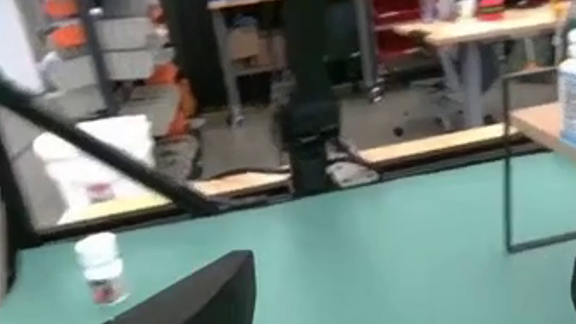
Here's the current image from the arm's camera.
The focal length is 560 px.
far object the spot at (x=159, y=16) vs the spot at (x=31, y=321): spot at (x=159, y=16)
the spot at (x=495, y=273) vs the spot at (x=461, y=92) farther: spot at (x=461, y=92)
the spot at (x=480, y=114) z-depth (cm): 299.3
the spot at (x=31, y=321) / the spot at (x=461, y=92) distance (cm): 290.1
distance camera to the spot at (x=140, y=276) (cm): 61.4
distance camera to the spot at (x=16, y=95) (cm): 64.9
